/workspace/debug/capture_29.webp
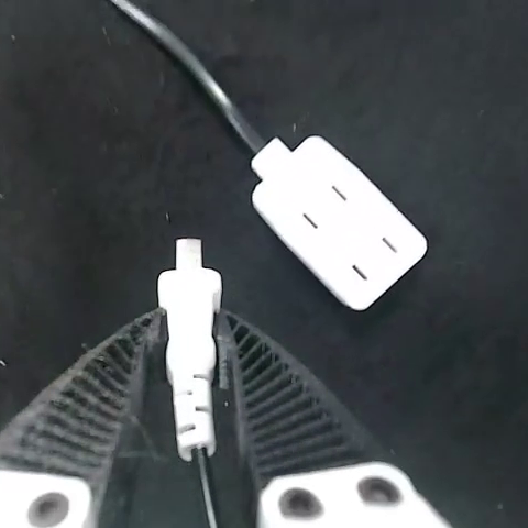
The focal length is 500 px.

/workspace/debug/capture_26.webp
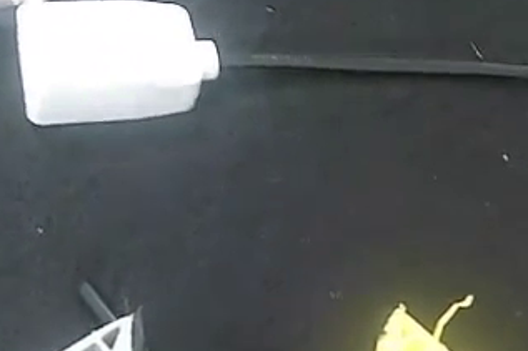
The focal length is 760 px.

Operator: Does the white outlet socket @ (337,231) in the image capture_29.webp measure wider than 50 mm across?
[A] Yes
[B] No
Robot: B
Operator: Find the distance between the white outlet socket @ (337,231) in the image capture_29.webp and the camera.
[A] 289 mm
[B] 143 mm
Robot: B
